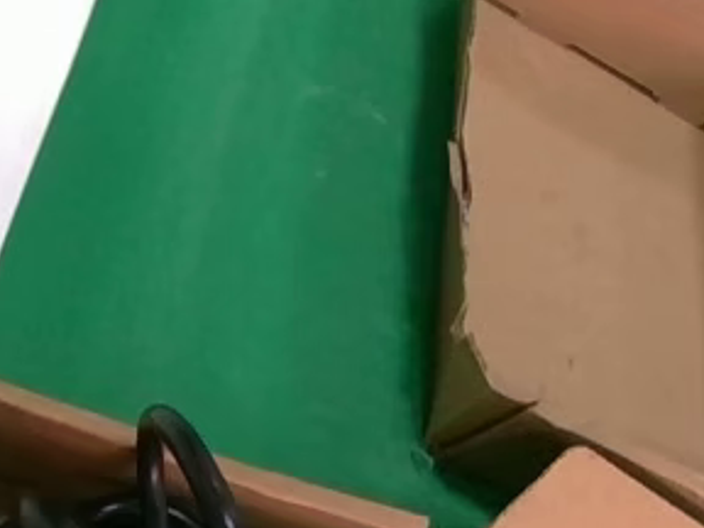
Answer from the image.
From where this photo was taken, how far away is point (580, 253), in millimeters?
Around 433 millimeters.

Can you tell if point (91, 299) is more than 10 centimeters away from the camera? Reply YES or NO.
YES.

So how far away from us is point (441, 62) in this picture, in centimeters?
Around 44.2 centimeters.

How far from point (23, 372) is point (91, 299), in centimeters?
Around 3.4 centimeters.

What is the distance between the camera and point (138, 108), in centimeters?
Around 34.1 centimeters.

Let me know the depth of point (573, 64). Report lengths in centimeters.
Around 49.3 centimeters.

